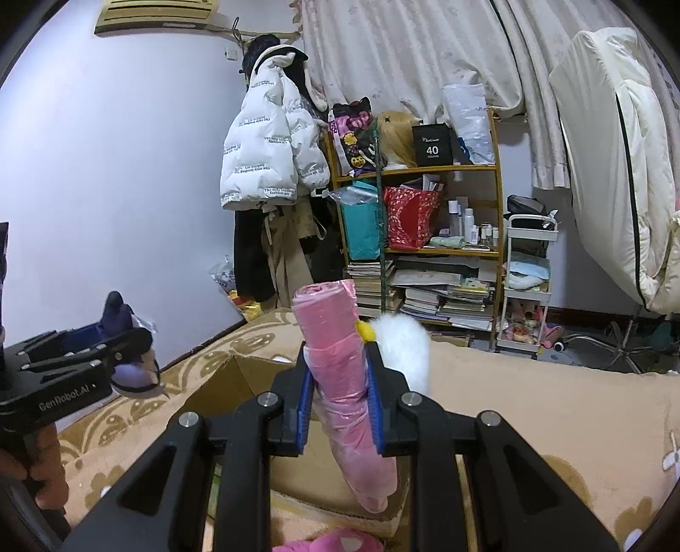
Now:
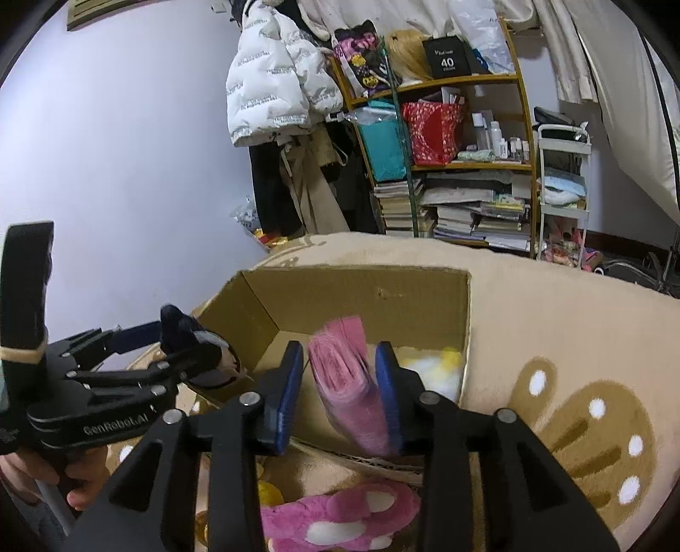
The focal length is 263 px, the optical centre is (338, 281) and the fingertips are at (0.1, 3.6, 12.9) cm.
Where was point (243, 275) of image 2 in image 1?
[235, 360]
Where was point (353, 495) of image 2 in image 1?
[331, 539]
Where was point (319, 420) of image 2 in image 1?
[300, 475]
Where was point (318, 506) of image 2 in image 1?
[303, 548]
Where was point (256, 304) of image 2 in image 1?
[244, 386]
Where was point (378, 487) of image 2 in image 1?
[348, 534]
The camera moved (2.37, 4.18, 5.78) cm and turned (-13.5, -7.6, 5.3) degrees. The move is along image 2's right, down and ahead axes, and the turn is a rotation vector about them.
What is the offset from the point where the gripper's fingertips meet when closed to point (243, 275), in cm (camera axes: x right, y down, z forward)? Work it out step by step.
Same point in image 1: (235, 360)
Lens distortion: too large to triangulate
Estimated depth ≈ 29.0 cm
Right of the camera ≈ -11.0 cm
Down from the camera ≈ -0.7 cm
Offset = (right, down, depth) - fingertips = (-11.0, -0.7, 29.0) - (0.1, 3.6, 12.9) = (-11.1, -4.3, 16.1) cm
Between the fingers? no
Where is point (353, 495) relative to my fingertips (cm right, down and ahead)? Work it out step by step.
Same point in image 1: (331, 539)
Lens distortion: too large to triangulate
Estimated depth ≈ 12.5 cm
Right of the camera ≈ 1.0 cm
Down from the camera ≈ 13.5 cm
Offset = (right, down, depth) - fingertips = (1.0, 13.5, 12.5) - (0.1, 3.6, 12.9) = (0.9, 9.9, -0.4) cm
Between the fingers? no
